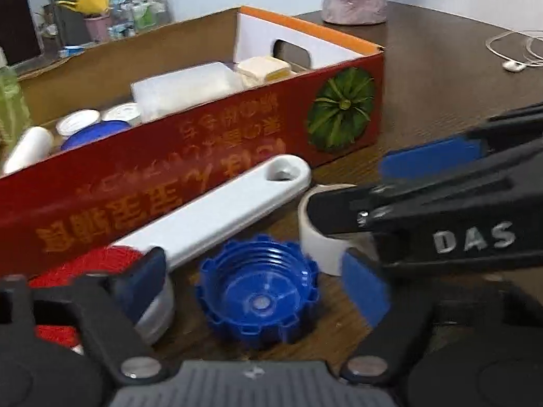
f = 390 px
Is the blue cap at [259, 289] more than 0.08 m wide? Yes or no?
=> No.
If the blue cap at [259, 289] marks the destination, how far should the white tape roll at [325, 249] travel left/right, up/down and forward/back as the camera sees it? In metres, please.
=> 0.031 to the left, 0.018 down, 0.003 back
